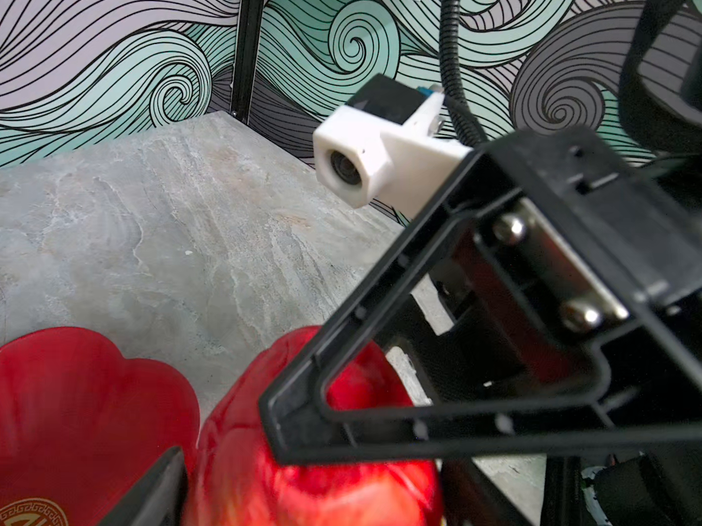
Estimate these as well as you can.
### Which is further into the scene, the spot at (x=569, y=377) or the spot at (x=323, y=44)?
the spot at (x=323, y=44)

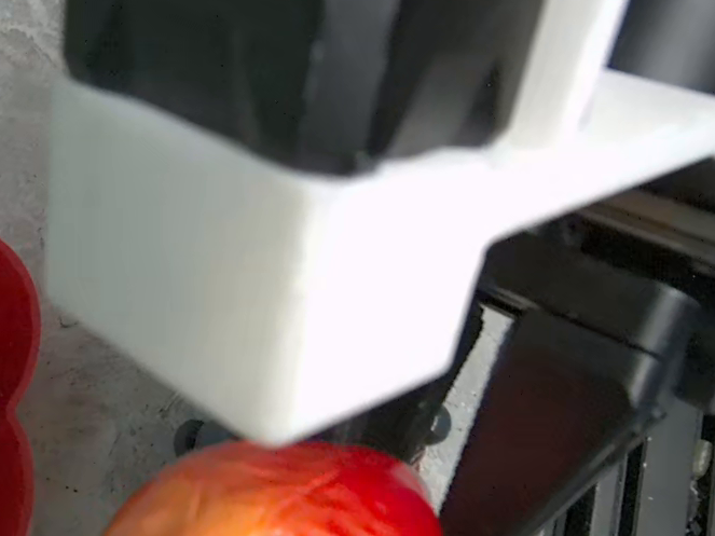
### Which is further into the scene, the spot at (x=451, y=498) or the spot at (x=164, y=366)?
the spot at (x=451, y=498)

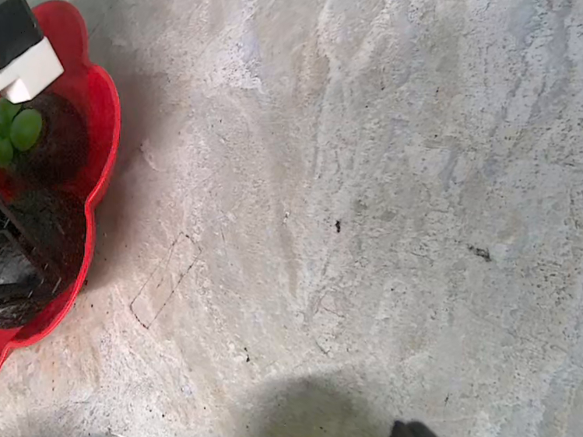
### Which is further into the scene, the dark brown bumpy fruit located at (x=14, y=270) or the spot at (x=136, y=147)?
the spot at (x=136, y=147)

